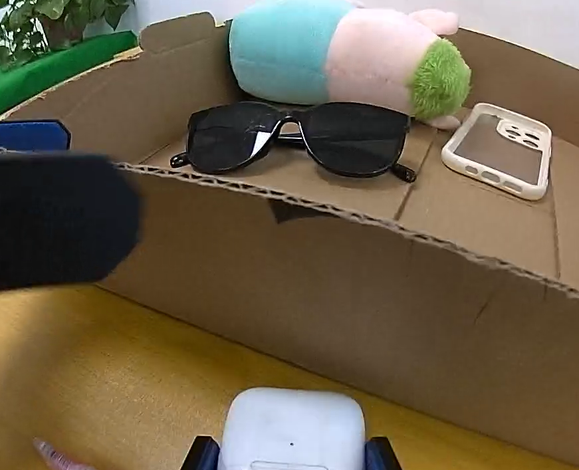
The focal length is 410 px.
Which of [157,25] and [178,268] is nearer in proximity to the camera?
[178,268]

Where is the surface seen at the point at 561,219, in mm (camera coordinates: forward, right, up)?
(224, 174, 21)

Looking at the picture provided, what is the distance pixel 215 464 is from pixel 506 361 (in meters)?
0.082

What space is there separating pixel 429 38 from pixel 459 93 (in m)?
0.045

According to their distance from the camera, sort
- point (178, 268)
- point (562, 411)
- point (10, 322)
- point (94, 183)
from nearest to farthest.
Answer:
point (94, 183), point (562, 411), point (178, 268), point (10, 322)

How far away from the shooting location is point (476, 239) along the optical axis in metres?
0.201

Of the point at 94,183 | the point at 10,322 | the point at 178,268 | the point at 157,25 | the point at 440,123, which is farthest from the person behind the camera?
the point at 440,123

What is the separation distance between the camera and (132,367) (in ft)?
0.471

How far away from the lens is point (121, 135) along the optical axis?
23.8 centimetres

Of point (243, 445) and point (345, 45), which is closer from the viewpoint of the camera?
point (243, 445)

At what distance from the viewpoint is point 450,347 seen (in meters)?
0.096

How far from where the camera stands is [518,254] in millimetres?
193

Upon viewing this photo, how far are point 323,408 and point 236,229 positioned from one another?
54mm

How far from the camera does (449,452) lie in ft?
0.371

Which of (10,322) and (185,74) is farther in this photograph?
(185,74)

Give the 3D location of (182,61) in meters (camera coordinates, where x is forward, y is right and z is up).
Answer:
(0.270, -0.074, 0.129)

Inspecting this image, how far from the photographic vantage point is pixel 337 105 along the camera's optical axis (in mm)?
241

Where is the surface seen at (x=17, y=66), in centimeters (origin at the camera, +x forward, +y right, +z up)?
(98.3, -80.6, 58.0)

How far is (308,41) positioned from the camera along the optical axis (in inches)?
10.78

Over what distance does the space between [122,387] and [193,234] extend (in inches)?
2.67

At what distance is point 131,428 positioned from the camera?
122mm

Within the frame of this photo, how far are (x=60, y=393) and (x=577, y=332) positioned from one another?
0.558ft

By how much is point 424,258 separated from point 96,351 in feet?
0.436
